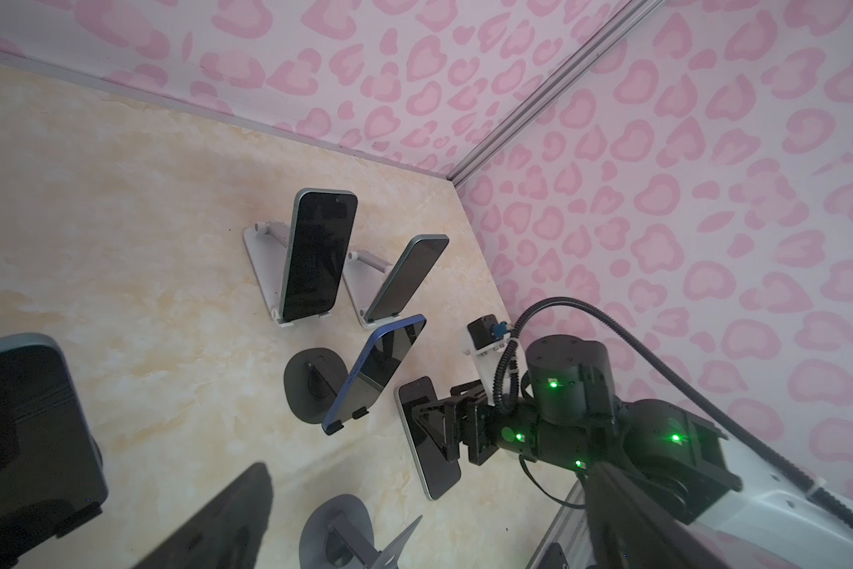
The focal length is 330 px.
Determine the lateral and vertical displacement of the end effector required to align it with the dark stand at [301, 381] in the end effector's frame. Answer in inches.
left 5.8 and down 6.6

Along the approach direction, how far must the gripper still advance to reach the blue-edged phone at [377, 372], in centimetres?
19.4

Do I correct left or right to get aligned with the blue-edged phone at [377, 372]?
left

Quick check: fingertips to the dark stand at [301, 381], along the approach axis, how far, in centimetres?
23.3

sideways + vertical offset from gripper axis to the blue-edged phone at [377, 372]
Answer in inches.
left 2.0 and down 4.8

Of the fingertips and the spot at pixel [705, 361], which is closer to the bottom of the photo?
the fingertips

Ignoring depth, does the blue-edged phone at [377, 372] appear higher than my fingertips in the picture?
yes

